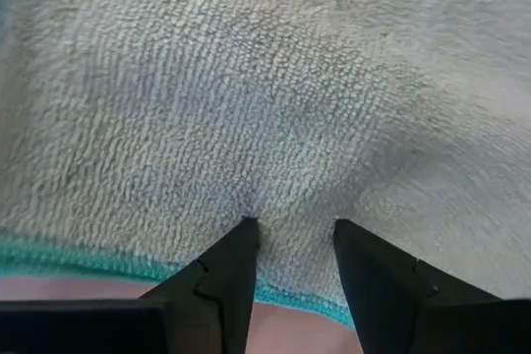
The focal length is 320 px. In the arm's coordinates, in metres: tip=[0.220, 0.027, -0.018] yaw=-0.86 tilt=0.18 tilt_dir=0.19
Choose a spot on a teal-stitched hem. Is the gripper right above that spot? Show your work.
Teal-stitched hem: at (43, 265)
Spot straight below the gripper: (301, 235)
Gap right in the image ≈ -0.081 m
Gap up in the image ≈ -0.005 m
Image right, in the arm's axes = (cos(yaw), sin(yaw)) = (cos(-0.86), sin(-0.86)) = (0.652, -0.758)
Image up, in the arm's axes = (-sin(yaw), cos(yaw)) = (0.758, 0.652)
Move = gap right × image right + gap up × image up = -0.081 × (0.652, -0.758) + (-0.005) × (0.758, 0.652) = (-0.057, 0.058) m
Goal = tip + move = (0.220, 0.027) + (-0.057, 0.058) = (0.163, 0.085) m
Distance to move = √((-0.057)² + 0.058²) = 0.081 m
Lined up (within 0.02 m)? 0.081 ≥ 0.02, so no
